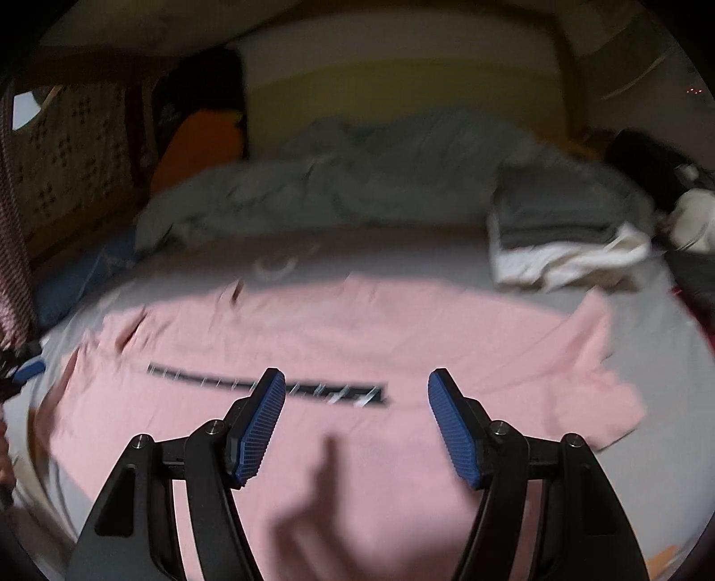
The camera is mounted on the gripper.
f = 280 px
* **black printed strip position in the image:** [304, 389]
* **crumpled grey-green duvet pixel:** [358, 179]
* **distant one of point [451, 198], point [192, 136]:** Point [192, 136].
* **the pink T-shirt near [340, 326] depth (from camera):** 245 millimetres.
